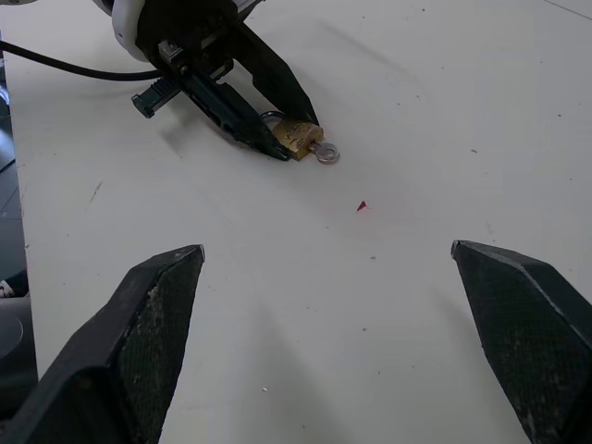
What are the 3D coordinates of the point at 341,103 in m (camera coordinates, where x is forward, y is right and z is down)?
(0.232, 0.032, -0.076)

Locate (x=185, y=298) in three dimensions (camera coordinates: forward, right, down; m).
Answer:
(0.087, -0.025, 0.018)

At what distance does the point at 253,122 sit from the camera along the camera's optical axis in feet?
0.664

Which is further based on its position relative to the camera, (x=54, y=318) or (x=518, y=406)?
(x=54, y=318)

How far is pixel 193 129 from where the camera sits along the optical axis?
229 millimetres

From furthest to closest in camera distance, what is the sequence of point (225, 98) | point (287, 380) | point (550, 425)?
point (225, 98), point (287, 380), point (550, 425)

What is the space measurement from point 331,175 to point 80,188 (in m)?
0.148

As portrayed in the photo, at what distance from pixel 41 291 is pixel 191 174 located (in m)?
0.096

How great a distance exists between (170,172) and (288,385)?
0.135 meters

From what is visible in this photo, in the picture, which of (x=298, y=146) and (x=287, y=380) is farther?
(x=298, y=146)

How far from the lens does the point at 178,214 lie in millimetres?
195

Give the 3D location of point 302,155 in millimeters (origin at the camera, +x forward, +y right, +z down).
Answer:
(208, 7, -38)

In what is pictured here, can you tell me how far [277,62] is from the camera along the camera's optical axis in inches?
8.15

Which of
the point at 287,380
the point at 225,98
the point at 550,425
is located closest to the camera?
the point at 550,425

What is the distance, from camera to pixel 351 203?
7.37 inches

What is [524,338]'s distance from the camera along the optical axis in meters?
0.072

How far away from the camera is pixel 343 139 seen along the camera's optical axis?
214 mm

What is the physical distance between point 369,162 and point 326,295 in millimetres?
83

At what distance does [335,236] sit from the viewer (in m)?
0.177

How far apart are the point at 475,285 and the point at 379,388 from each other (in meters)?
0.062

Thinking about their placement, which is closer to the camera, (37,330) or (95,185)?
(37,330)

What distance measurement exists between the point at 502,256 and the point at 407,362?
0.067 metres

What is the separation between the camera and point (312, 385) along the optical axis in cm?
13.9
